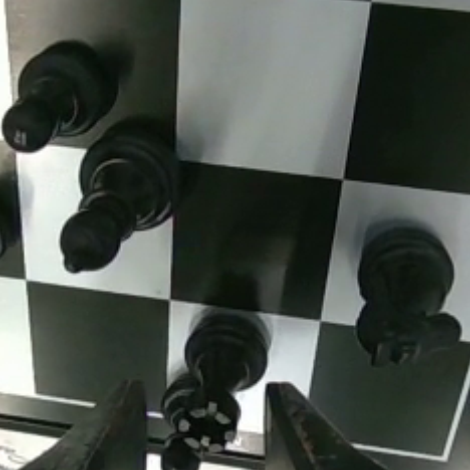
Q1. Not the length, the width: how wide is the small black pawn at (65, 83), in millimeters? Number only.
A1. 16

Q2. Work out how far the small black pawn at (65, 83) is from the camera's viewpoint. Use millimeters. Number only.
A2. 136

